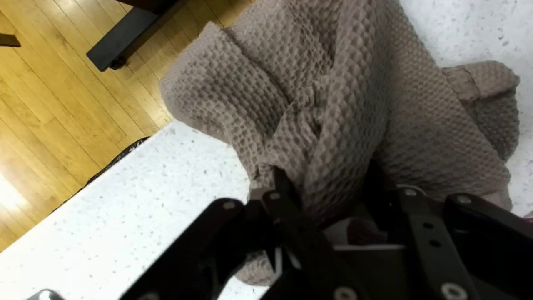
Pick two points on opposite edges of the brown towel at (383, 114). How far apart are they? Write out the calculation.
Physical size ≈ 19.2 cm
Endpoints: (173, 114), (517, 114)
Size in the image = 517 - 173 = 344 px
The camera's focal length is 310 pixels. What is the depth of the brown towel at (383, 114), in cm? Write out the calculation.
Depth = focal length × physical size / size in the image = 310 × 19.2 / 344 = 17.3 cm
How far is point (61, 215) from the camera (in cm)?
22.2
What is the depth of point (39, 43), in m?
1.041
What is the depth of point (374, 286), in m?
0.083
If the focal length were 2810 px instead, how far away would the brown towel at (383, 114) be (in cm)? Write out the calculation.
Depth = focal length × physical size / size in the image = 2810 × 19.2 / 344 = 156.8 cm
